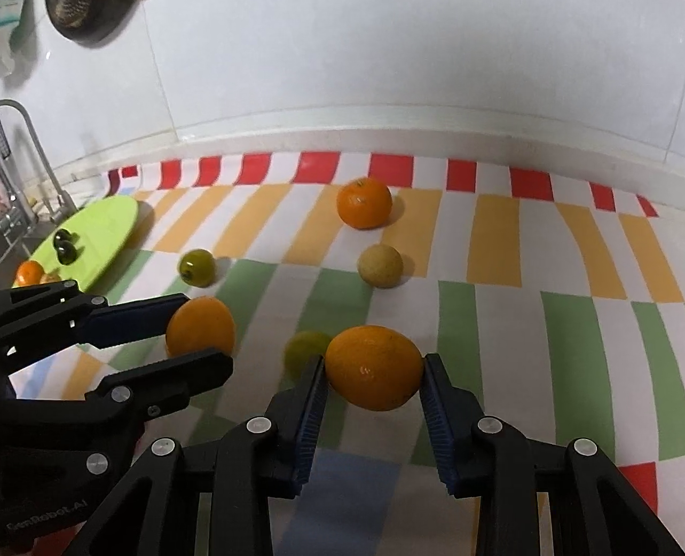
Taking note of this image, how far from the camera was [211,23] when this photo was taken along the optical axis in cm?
24.8

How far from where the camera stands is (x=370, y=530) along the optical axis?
110 millimetres

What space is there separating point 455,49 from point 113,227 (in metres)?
0.39

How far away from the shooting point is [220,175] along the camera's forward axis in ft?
1.16

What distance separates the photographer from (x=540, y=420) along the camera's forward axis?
0.426ft

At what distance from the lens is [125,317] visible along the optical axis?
12.4cm

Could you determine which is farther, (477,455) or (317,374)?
(317,374)

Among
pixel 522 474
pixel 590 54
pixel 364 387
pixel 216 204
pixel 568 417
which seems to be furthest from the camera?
pixel 216 204

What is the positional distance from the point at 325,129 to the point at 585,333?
287mm

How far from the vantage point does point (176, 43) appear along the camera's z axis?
0.882 feet

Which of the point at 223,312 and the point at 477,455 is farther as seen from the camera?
the point at 223,312

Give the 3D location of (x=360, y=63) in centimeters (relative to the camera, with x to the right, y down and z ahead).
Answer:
(1.2, -20.0, 26.1)

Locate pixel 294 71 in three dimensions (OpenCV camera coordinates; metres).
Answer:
(-0.053, -0.205, 0.281)

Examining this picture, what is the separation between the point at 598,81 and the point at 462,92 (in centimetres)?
13.9

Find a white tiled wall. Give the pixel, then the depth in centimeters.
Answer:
(395, 68), 25.6 centimeters

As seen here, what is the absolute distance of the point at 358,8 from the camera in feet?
0.72

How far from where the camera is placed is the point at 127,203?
1.048 feet

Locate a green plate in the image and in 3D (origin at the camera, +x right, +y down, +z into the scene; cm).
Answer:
(102, 228), at (-29.3, -5.8, 31.8)

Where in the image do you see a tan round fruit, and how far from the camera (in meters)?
[380, 265], 0.194 meters

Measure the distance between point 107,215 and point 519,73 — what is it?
475 millimetres

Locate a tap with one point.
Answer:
(42,149)
